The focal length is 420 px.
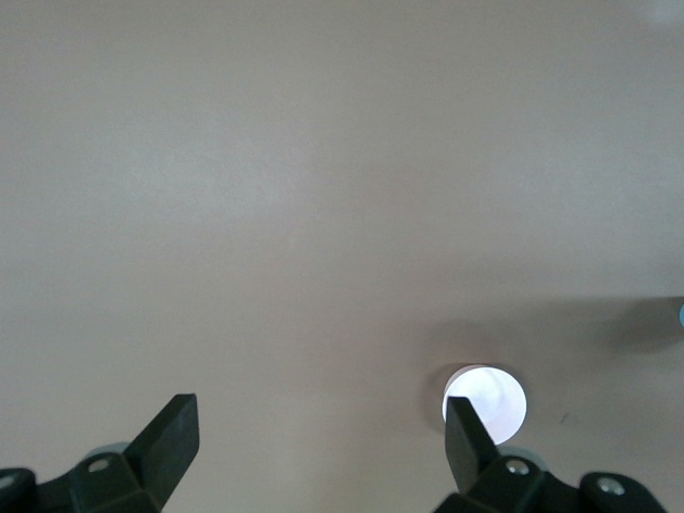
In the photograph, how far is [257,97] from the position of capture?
1.961ft

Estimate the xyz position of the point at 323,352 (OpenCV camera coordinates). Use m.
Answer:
(-0.027, 0.144, 0.630)

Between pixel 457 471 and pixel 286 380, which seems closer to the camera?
pixel 457 471

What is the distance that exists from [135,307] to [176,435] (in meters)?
0.562

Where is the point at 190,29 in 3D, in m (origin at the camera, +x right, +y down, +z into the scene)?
(-0.211, -0.317, 0.592)

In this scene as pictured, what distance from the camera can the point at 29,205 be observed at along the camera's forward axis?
2.049 feet

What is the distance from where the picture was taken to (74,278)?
0.633 metres

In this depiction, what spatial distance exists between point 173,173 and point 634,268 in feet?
2.241

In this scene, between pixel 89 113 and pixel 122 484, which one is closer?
pixel 122 484

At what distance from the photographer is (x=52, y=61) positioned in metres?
0.604

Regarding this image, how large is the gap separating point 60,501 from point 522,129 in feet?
2.067

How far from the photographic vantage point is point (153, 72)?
60.0 centimetres

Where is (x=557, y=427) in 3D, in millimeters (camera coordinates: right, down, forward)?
(327, 261, 627)

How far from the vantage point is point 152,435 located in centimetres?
12.3

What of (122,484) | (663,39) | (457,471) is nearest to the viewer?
(122,484)

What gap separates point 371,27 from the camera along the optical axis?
583mm

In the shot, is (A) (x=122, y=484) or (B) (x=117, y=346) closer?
(A) (x=122, y=484)

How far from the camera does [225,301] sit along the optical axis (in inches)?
24.72

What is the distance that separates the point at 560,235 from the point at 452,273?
16.3 centimetres

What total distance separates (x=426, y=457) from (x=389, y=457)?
2.24 inches

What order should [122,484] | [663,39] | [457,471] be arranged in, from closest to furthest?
[122,484]
[457,471]
[663,39]

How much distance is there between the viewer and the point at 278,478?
65.1 centimetres

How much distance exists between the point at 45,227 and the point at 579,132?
2.579 feet
